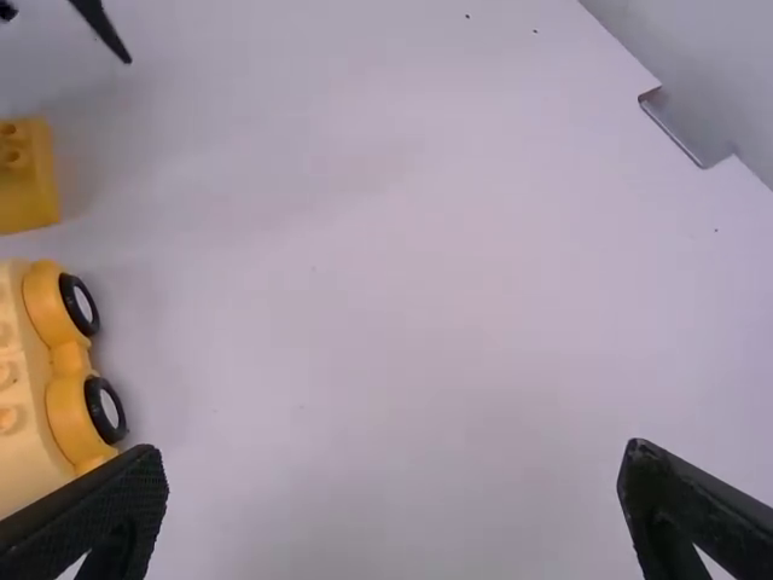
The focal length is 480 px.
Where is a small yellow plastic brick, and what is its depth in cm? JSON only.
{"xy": [28, 184], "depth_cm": 21.5}
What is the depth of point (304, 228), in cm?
24.2
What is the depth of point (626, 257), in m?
0.258
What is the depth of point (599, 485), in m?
0.207
